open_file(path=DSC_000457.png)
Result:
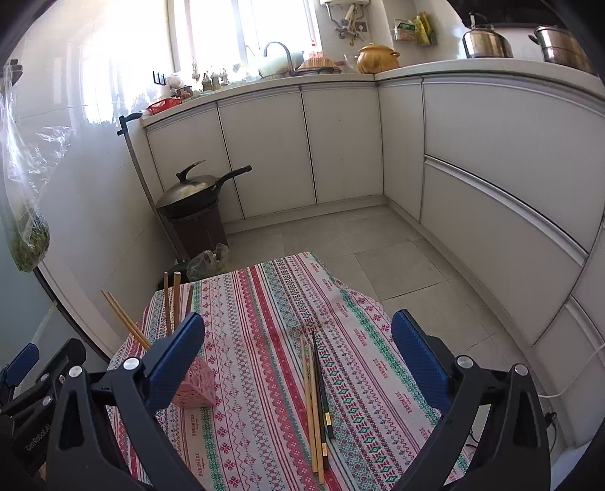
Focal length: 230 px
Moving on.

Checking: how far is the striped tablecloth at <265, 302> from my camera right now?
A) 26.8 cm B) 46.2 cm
B) 46.2 cm
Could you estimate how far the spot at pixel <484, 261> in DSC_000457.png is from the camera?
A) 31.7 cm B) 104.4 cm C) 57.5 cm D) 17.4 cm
C) 57.5 cm
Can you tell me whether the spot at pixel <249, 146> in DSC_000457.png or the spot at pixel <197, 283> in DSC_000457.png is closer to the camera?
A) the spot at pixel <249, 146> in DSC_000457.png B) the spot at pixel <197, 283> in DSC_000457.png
B) the spot at pixel <197, 283> in DSC_000457.png
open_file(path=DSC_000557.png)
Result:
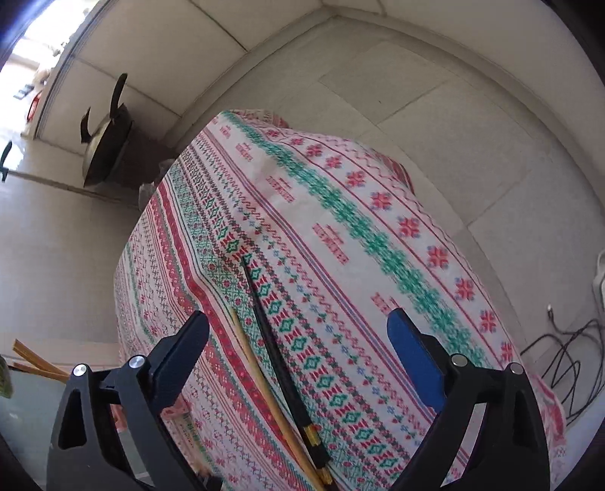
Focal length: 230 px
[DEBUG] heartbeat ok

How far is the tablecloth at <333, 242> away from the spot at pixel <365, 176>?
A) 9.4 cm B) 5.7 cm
B) 5.7 cm
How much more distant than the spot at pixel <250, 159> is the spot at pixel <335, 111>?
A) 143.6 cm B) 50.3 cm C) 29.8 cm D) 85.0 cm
C) 29.8 cm
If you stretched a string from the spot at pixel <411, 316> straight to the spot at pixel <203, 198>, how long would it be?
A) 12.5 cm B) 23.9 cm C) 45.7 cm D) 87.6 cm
B) 23.9 cm
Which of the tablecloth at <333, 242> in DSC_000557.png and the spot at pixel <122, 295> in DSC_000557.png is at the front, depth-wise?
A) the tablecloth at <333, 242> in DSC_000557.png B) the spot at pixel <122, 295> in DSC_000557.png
A) the tablecloth at <333, 242> in DSC_000557.png
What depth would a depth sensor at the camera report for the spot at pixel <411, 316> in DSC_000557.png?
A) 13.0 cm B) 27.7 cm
A) 13.0 cm
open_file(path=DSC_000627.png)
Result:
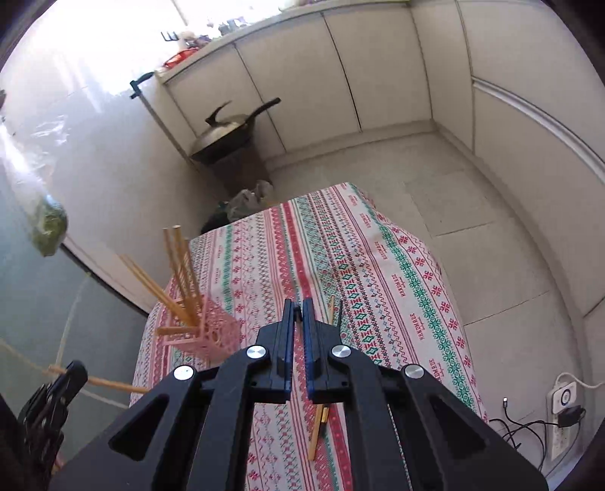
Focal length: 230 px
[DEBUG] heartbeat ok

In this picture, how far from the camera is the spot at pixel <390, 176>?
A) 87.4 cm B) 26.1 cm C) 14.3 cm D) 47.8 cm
A) 87.4 cm
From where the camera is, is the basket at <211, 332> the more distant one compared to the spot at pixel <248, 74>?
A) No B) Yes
A) No
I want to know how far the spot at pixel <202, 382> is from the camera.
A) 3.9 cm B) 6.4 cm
B) 6.4 cm
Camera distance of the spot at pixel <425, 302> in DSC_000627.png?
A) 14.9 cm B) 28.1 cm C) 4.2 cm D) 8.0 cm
B) 28.1 cm
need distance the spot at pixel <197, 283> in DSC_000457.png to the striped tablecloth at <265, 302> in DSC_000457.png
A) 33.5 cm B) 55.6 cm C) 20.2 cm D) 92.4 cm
C) 20.2 cm
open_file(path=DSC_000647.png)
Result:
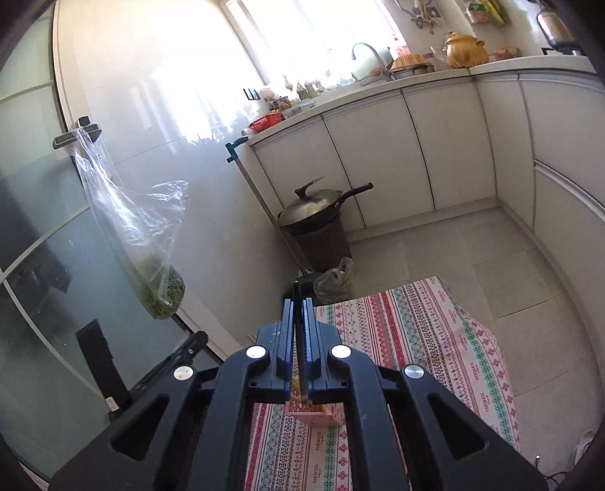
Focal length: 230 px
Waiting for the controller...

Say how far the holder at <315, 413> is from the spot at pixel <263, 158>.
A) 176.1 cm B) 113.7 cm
B) 113.7 cm
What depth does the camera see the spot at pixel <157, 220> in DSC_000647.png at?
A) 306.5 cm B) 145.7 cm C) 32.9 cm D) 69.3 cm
C) 32.9 cm
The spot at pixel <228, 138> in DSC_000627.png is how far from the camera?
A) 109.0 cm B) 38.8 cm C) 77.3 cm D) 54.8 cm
C) 77.3 cm
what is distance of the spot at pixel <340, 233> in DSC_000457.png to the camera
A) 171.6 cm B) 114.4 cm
B) 114.4 cm
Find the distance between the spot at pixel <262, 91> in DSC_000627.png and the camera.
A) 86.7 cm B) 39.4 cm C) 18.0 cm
A) 86.7 cm
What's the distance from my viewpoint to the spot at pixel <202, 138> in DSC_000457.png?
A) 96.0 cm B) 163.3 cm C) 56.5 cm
A) 96.0 cm
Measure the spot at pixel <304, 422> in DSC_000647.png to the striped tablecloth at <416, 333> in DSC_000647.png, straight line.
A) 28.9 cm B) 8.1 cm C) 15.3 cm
A) 28.9 cm
